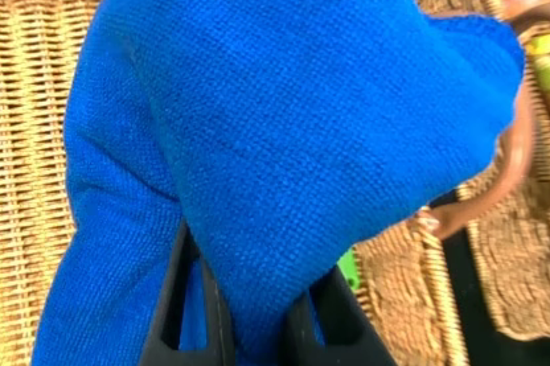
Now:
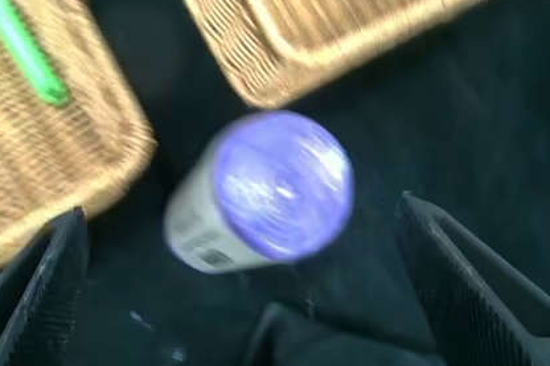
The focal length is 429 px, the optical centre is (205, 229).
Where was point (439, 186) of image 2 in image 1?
out of view
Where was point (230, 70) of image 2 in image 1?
[494, 295]
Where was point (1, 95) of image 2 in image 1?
hidden
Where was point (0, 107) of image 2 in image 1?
hidden
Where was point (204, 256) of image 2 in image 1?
out of view
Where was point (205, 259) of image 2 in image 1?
out of view
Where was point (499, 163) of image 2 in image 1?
out of view
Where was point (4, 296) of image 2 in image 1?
on the gripper
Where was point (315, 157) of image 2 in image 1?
out of view
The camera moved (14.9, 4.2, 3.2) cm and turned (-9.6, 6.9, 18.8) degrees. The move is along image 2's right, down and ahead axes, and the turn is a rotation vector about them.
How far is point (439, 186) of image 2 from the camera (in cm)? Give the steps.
Same point in image 1: out of view, so can't triangulate
Estimated depth ≈ 34.9 cm
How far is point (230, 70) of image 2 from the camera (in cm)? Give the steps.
Same point in image 1: (494, 295)
Lens distortion: small
With the camera's turn undone = (494, 295) rotated by (9.6, -6.9, -18.8) degrees = (420, 140)
Parallax in x = 420 − 230 = 190 px
Pixels from centre = 420 − 205 = 215 px
Depth = (focal length × move right − pixels from centre × move ahead) ÷ parallax = (429 × 14.9 − 215 × 3.2) ÷ 190 = (6392.1 − 688) ÷ 190 = 5704.1 ÷ 190 = 30.0 cm
